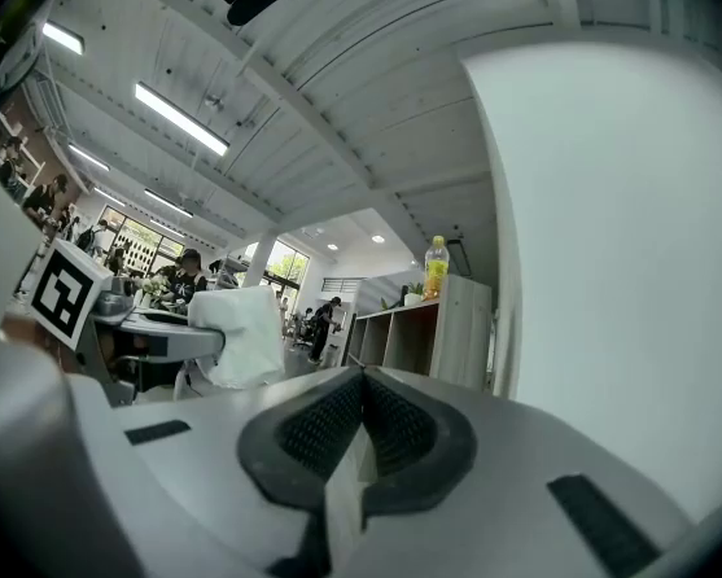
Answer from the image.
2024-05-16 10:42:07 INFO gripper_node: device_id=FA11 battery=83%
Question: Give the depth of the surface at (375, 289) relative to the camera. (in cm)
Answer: approx. 436.4 centimeters

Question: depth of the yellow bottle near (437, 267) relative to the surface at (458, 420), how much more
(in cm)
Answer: approx. 42.9 centimeters

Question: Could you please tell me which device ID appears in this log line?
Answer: The device ID in the log line is FA11.

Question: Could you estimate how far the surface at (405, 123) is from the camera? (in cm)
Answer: approx. 131.0 centimeters

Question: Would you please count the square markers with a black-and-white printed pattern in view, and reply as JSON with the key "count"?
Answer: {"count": 1}

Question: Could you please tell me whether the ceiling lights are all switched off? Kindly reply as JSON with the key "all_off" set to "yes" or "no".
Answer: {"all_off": "no"}

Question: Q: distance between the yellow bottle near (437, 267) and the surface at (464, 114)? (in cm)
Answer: approx. 154.5 centimeters

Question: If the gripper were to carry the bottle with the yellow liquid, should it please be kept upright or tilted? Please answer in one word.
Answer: Upright

